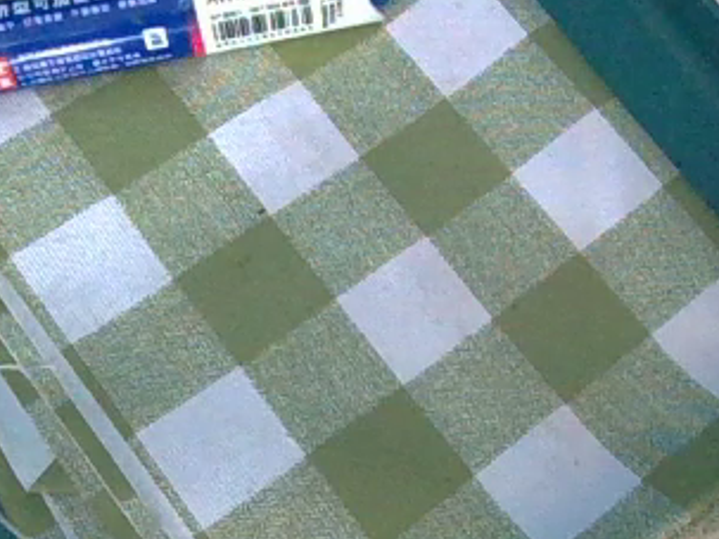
<question>Let me know the depth of the spot at pixel (326, 459). I need it in millimeters.</question>
<answer>approximately 184 millimetres</answer>
<question>How far off is the spot at pixel (134, 388) from whoever took this picture? I need it in millimeters.</question>
<answer>approximately 188 millimetres</answer>
<question>From this vantage point, how far off is the blue marker near (84, 29)? I need it in millimeters.</question>
<answer>approximately 203 millimetres</answer>
<question>depth of the green checked cloth near (371, 288)
I need it in millimeters.</question>
<answer>approximately 200 millimetres</answer>
